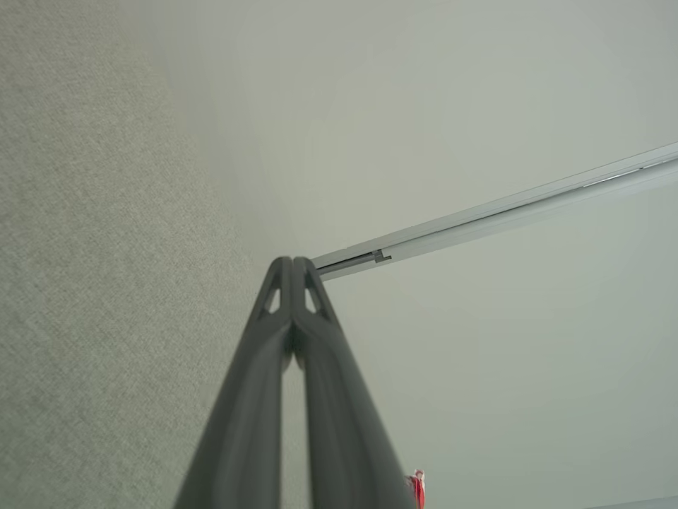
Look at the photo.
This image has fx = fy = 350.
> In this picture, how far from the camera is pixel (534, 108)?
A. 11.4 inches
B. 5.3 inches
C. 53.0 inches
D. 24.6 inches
D
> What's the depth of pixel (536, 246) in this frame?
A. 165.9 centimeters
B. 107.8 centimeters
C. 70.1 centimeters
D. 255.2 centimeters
C
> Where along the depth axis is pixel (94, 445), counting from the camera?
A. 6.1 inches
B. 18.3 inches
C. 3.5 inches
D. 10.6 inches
A
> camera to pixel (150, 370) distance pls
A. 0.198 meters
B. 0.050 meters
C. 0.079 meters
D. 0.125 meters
A
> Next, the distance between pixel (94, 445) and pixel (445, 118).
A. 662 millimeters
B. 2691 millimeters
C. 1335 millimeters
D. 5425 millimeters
A
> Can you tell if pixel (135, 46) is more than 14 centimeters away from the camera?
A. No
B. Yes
B
